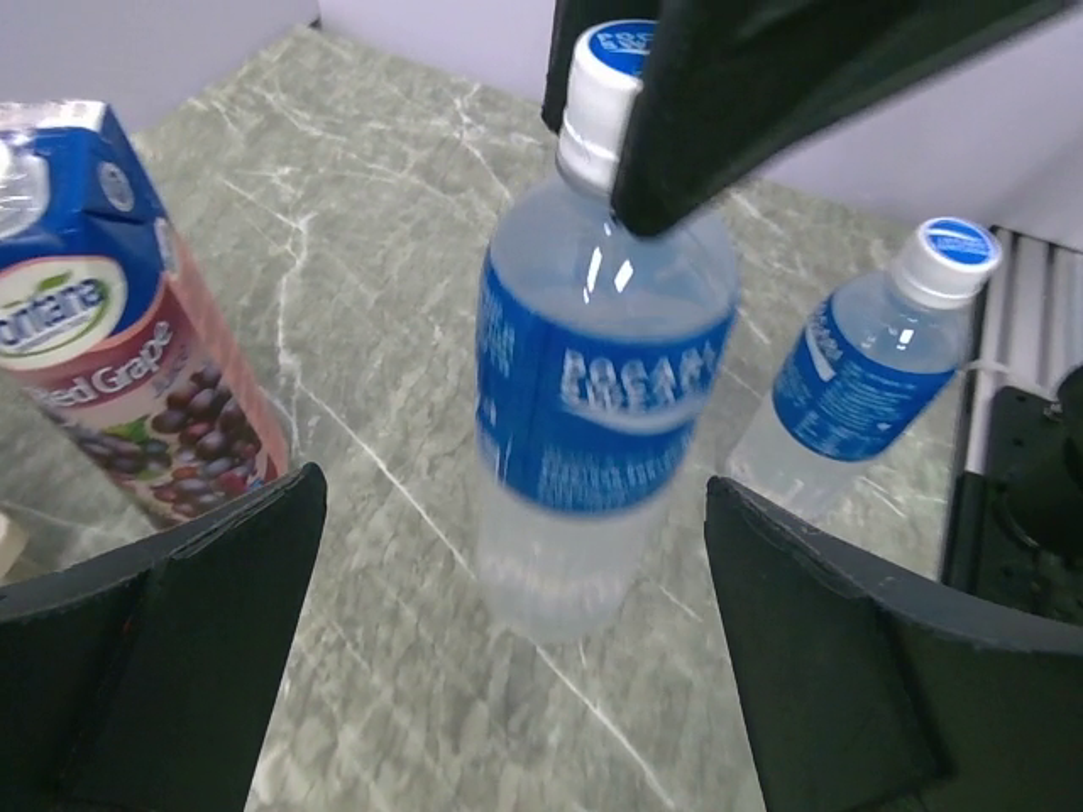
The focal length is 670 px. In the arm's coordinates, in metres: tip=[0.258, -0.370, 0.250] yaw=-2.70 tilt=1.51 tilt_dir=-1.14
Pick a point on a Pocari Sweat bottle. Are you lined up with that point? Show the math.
Pocari Sweat bottle: pixel (603, 322)
Going straight down, the gripper lands at: (504, 713)
Error right in the image ≈ 0.018 m
Error up in the image ≈ 0.021 m
Image right, in the arm's axes = (cos(yaw), sin(yaw)) = (cos(-2.70), sin(-2.70)) = (-0.904, -0.427)
Image up, in the arm's axes = (-sin(yaw), cos(yaw)) = (0.427, -0.904)
Move = error right × image right + error up × image up = 0.018 × (-0.904, -0.427) + 0.021 × (0.427, -0.904) = (-0.007, -0.027) m
Goal = tip + move = (0.258, -0.370) + (-0.007, -0.027) = (0.251, -0.397) m
Length of the move = √((-0.007)² + (-0.027)²) = 0.028 m
Lined up (within 0.02 m)? 0.028 ≥ 0.02, so no
